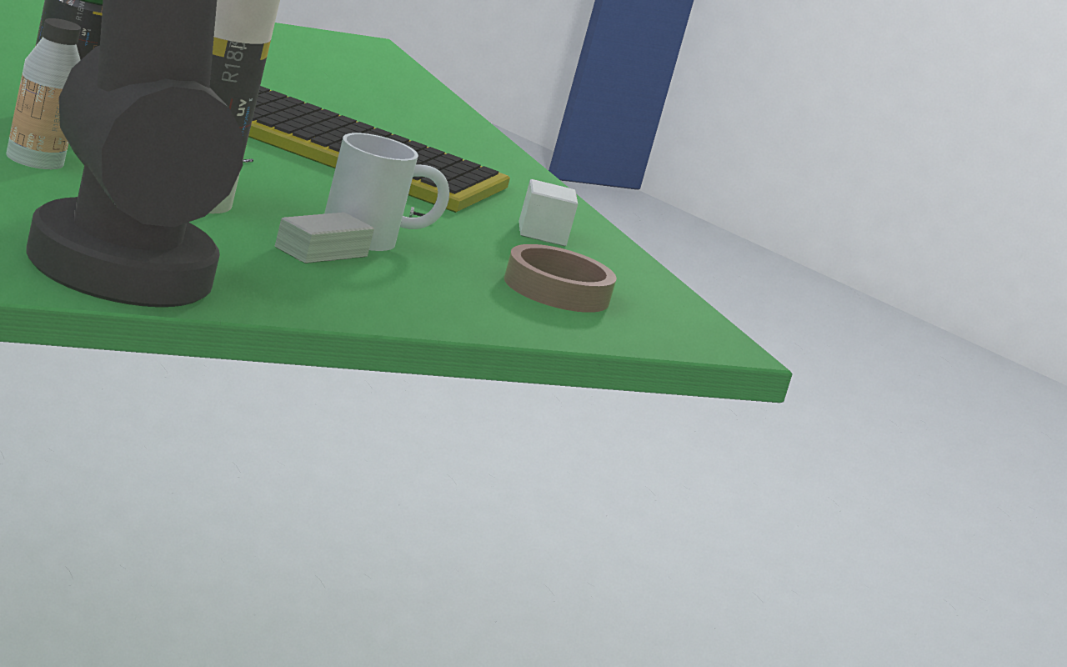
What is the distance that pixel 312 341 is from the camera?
79.64 inches

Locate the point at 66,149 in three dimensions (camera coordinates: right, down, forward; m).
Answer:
(-0.393, -0.155, 2.233)

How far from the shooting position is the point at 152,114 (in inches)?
75.78

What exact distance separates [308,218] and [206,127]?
253 millimetres

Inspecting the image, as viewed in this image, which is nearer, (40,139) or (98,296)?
(98,296)

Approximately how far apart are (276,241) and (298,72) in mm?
593

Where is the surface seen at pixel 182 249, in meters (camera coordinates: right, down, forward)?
(-0.265, -0.063, 2.008)

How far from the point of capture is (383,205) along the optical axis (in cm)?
223.0

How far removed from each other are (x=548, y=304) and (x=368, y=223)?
0.544ft

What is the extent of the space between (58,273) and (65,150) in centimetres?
28.9

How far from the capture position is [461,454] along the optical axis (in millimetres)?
3968

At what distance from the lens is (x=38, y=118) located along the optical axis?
7.225 ft

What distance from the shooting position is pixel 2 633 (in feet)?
10.089

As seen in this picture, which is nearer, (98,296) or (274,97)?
(98,296)

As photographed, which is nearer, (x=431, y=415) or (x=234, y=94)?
(x=234, y=94)

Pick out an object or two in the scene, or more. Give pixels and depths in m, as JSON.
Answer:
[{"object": "cube", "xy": [548, 213], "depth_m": 2.388}]

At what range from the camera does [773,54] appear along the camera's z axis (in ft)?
17.779

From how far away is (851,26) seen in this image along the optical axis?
5.306 metres
